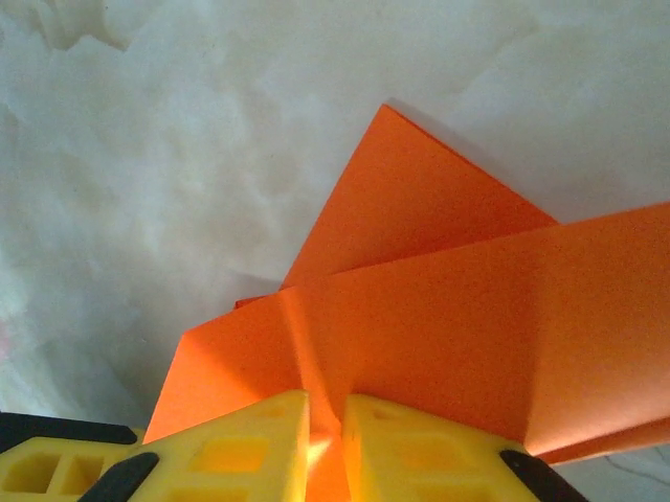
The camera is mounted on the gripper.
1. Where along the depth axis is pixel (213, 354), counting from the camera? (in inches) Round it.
4 inches.
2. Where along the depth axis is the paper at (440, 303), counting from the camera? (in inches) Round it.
3 inches.
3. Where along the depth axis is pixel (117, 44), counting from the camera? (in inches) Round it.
4 inches.
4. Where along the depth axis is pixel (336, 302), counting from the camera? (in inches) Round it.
3 inches.
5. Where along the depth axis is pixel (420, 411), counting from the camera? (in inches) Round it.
3 inches.
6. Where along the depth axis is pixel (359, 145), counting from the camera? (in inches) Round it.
3 inches.
